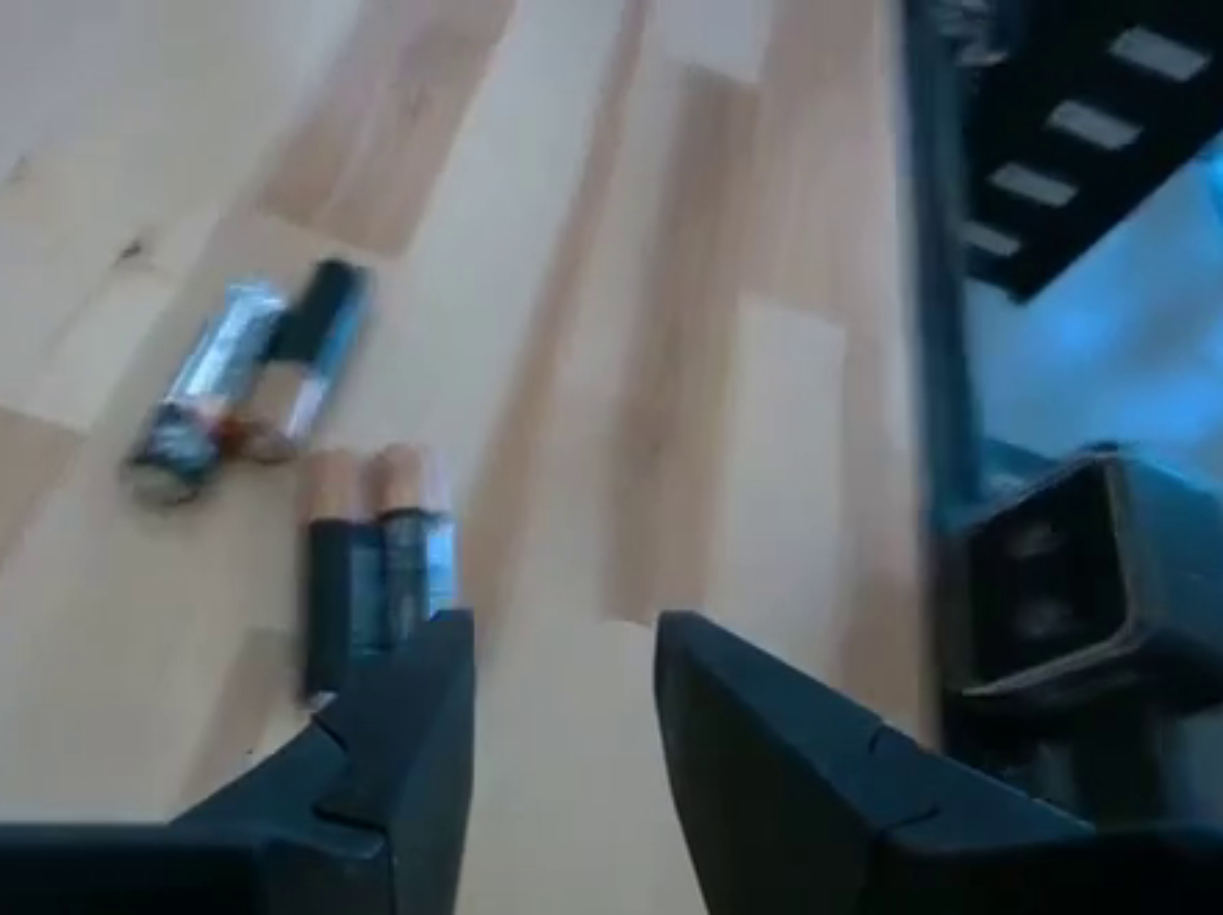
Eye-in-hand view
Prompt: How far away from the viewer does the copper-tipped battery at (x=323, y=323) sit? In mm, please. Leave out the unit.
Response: 187

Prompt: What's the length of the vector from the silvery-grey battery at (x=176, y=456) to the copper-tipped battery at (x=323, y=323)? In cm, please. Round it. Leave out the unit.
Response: 4

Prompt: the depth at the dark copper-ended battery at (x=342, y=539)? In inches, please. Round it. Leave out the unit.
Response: 6

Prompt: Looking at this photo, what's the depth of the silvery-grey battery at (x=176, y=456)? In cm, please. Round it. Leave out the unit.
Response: 16

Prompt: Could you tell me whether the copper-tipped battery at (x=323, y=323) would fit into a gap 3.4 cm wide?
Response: Yes

